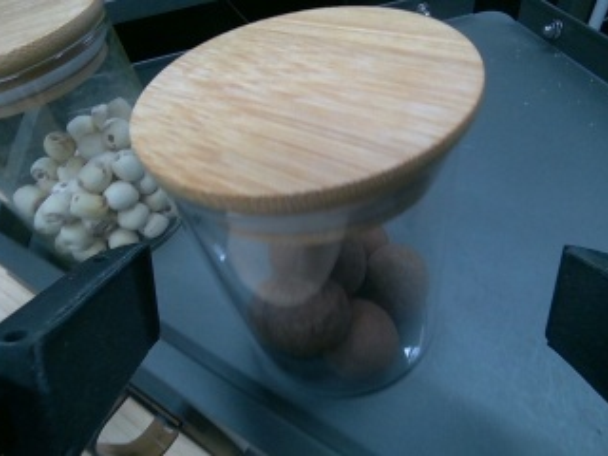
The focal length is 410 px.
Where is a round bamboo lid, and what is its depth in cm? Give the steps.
Location: (303, 114)
Endpoints: (133, 146), (483, 76)
Size in pixels = √((483 - 133)² + (146 - 76)²) = 357 px
Real size ≈ 6.1 cm
Depth = focal length · real size / size in pixels = 410 · 6.1 / 357 = 7.0 cm
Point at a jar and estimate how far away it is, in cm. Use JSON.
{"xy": [29, 86], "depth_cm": 11.5}
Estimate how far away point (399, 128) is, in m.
0.064
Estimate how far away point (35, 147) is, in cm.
12.8
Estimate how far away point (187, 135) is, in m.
0.071
